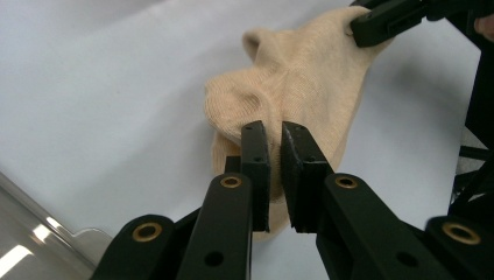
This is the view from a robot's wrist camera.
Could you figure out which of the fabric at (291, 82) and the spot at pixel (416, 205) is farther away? I'd go with the spot at pixel (416, 205).
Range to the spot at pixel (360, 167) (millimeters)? It's 178 mm away.
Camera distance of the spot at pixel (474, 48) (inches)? 13.4 in, roughly.
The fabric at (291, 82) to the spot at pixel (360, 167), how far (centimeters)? Just about 9.7 cm.
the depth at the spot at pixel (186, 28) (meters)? The camera is 0.172 m from the spot at pixel (186, 28).
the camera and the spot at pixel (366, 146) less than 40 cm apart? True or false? True
